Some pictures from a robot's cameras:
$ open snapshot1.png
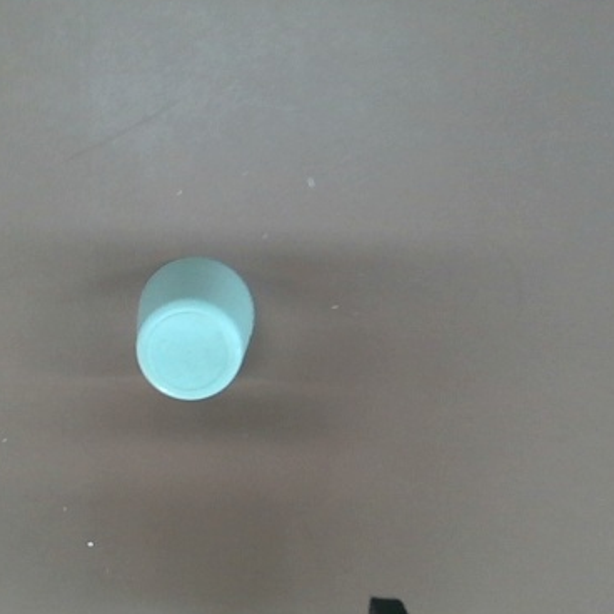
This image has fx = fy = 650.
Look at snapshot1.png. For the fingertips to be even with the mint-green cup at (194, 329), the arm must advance 7.2 in.
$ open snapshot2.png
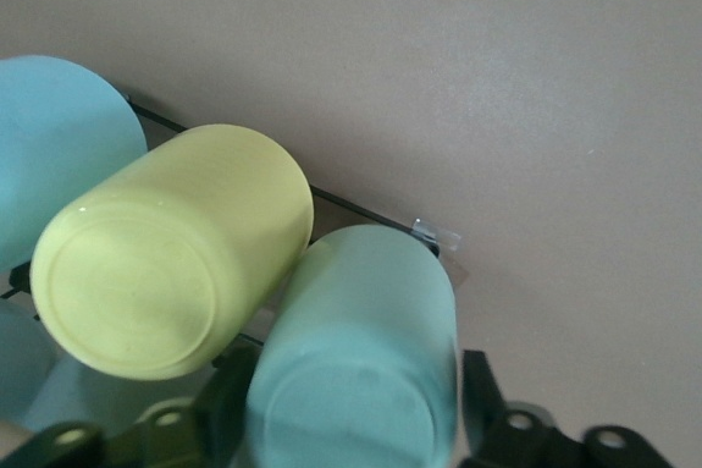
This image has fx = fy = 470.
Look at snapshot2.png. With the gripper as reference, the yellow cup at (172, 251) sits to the left.
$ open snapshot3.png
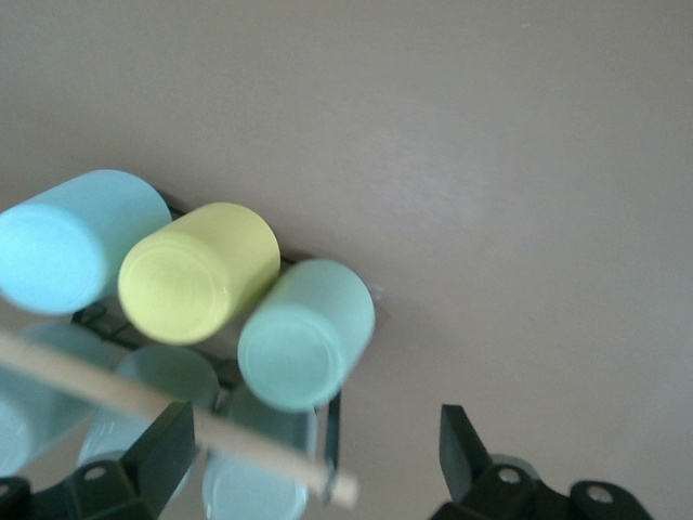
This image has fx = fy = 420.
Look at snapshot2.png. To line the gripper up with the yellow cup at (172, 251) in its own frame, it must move 2.0 in up.
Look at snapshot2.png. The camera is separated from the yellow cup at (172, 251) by 4.9 in.
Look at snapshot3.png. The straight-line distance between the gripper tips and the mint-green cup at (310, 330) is 2.3 in.
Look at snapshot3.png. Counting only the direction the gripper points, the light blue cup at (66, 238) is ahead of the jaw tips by 1.7 in.
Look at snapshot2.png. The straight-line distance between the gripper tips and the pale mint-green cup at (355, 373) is 2.0 in.
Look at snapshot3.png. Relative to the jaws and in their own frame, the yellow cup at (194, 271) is 2.5 in to the left, 2.0 in up and 1.9 in forward.
